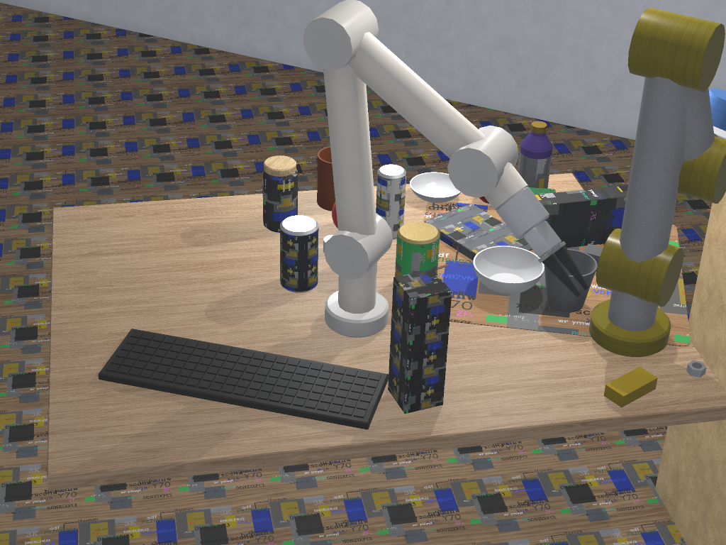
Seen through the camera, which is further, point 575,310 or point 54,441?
point 575,310

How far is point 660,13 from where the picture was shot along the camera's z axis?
1.851 meters

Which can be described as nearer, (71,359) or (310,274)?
(71,359)

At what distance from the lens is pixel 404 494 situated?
3.145 metres

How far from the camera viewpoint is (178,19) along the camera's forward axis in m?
5.527

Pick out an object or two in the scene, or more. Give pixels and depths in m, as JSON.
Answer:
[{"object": "box", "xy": [585, 214], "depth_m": 2.344}, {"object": "keyboard", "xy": [247, 378], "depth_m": 1.978}]

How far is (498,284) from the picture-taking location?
7.186 ft

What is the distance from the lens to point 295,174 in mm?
2345

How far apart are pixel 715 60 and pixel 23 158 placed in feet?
10.649

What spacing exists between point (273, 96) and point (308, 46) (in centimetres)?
327.2

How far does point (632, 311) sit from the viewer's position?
206.8cm

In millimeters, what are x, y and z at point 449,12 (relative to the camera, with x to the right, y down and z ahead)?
(335, -1010, 4958)

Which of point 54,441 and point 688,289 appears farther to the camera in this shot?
point 688,289

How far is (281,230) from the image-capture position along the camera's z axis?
7.115 ft

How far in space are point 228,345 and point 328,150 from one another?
1.865 ft

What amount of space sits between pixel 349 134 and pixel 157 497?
1471 mm

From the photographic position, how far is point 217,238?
2.367 m

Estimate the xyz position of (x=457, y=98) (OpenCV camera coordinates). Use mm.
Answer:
(380, -696, 5124)
